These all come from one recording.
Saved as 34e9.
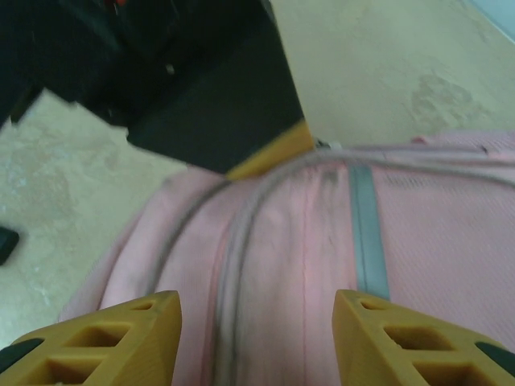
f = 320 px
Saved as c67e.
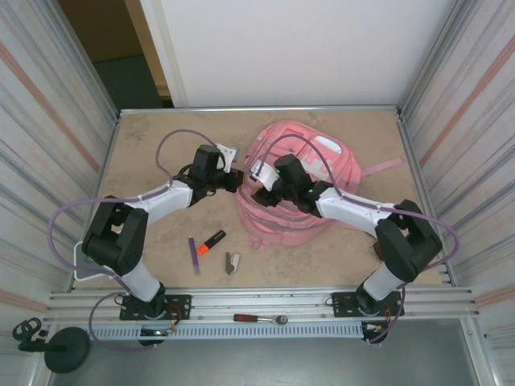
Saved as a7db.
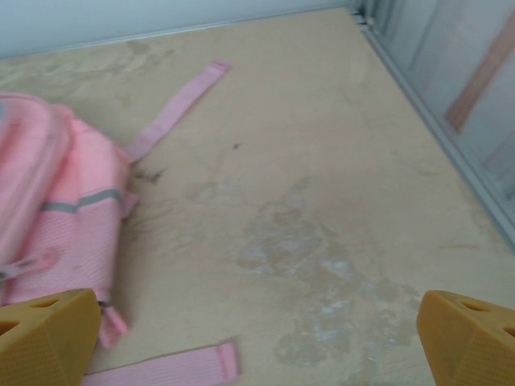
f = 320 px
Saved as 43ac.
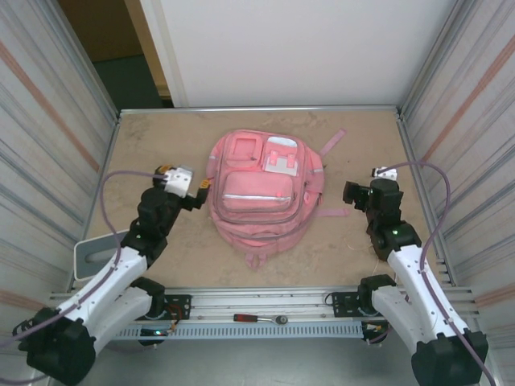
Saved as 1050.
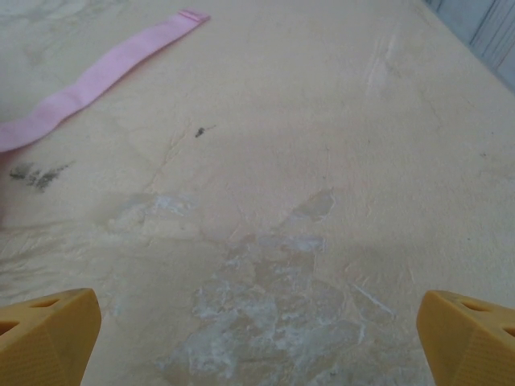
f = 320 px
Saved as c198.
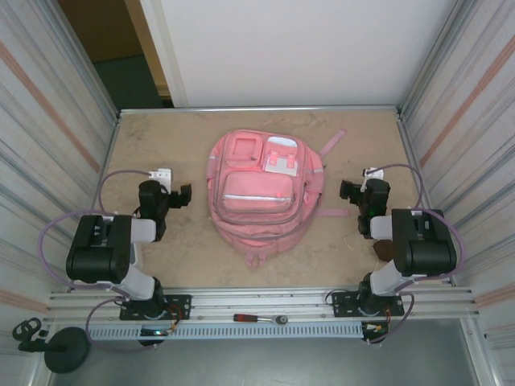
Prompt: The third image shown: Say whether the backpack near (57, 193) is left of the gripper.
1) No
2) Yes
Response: 2)

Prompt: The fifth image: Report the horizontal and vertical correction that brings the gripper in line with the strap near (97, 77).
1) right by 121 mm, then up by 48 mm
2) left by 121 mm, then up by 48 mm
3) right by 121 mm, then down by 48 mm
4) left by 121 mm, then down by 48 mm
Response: 2)

